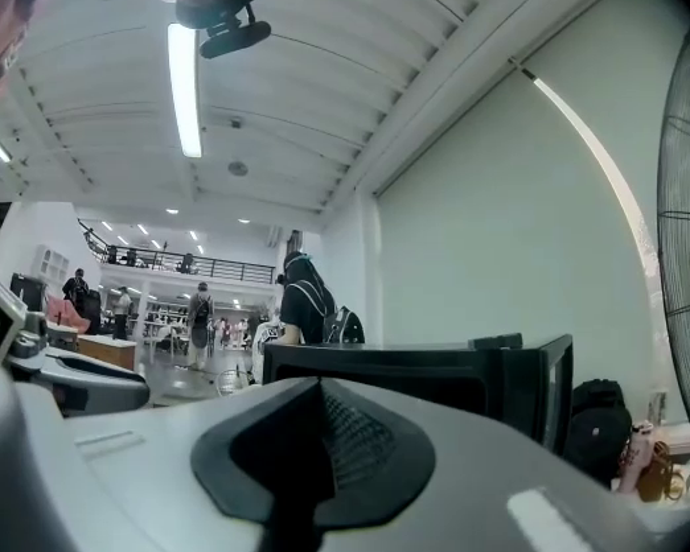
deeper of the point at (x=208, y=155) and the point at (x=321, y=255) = point at (x=321, y=255)
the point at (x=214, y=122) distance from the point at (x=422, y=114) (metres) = 1.88
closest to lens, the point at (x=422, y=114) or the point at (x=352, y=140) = point at (x=422, y=114)
